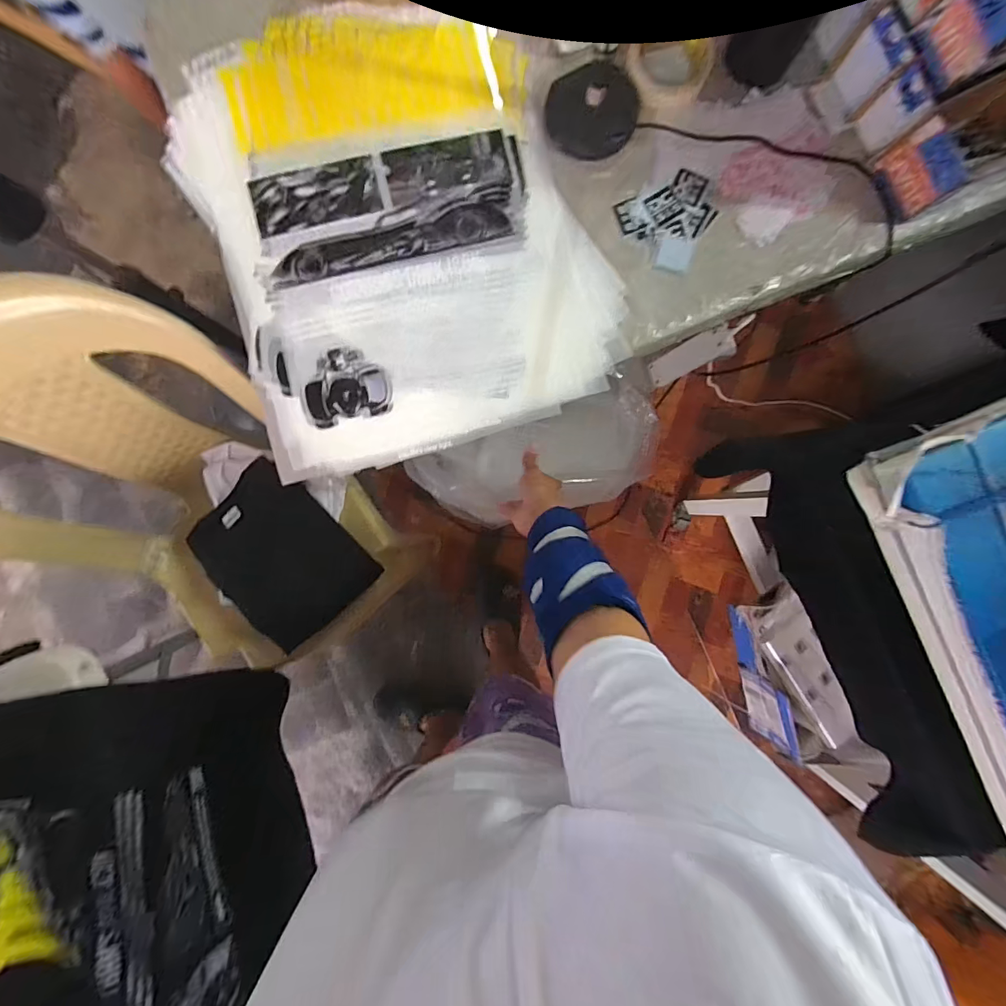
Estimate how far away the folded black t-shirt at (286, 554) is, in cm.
78.7
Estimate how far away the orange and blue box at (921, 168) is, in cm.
48.9
